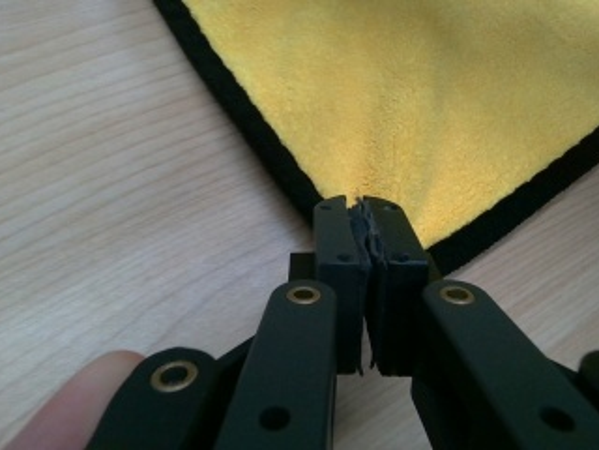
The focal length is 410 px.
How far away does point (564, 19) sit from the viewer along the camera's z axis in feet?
0.559

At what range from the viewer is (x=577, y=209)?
13.5 centimetres

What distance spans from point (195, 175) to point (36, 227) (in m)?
0.046

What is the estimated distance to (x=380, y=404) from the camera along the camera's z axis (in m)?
0.104

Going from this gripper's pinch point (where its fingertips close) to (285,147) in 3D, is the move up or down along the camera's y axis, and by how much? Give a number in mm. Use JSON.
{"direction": "up", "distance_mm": 33}

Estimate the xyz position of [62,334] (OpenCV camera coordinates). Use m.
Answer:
(-0.059, 0.028, 0.104)

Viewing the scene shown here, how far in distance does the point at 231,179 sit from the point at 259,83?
0.128 feet

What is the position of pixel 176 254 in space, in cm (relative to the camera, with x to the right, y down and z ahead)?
(-3.4, 0.8, 11.5)

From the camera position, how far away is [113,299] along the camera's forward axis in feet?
0.356

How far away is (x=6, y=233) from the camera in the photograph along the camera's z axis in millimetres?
114

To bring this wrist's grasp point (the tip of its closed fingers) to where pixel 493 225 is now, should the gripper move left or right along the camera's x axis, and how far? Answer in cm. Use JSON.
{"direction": "right", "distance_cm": 4.8}

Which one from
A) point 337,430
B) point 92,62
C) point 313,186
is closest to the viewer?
point 337,430

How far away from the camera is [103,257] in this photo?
0.113 meters

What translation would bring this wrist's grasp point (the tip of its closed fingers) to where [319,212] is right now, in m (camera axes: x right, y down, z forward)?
(-0.009, -0.010, -0.017)

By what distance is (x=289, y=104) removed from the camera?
0.459 ft

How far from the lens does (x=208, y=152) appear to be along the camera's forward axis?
13.1cm

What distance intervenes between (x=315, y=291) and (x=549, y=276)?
9.0cm

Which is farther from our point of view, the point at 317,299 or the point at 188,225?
the point at 188,225

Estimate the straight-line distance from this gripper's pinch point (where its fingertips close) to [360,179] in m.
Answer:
0.022

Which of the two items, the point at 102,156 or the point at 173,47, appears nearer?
the point at 102,156

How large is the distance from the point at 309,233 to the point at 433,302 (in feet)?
0.187

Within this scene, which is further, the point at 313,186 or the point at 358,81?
the point at 358,81

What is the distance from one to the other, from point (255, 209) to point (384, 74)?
0.235 ft

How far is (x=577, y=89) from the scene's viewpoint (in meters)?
0.156

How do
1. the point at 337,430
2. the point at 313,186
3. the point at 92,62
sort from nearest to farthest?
1. the point at 337,430
2. the point at 313,186
3. the point at 92,62

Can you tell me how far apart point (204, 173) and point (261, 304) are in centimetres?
4.5

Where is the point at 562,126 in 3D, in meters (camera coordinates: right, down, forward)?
(0.098, -0.037, 0.147)
